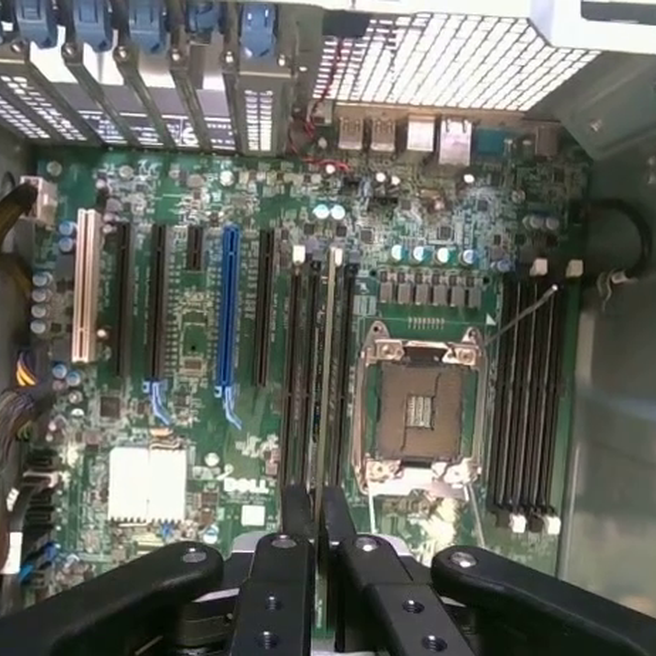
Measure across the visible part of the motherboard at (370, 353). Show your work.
Actual size ≈ 30.4 cm
Edge pixels: (49, 364), (572, 347)
Apparent size = sqrt((572 - 49)^2 + (364 - 347)^2) = 523 px
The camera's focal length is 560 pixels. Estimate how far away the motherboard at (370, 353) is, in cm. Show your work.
Distance from the camera = focal length * actual size / apparent size = 560 * 30.4 / 523 = 32.6 cm
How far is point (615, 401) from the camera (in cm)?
29.5
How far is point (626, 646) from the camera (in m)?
0.076
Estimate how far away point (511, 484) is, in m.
0.328
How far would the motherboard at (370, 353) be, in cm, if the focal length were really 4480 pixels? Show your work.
Distance from the camera = focal length * actual size / apparent size = 4480 * 30.4 / 523 = 260.4 cm
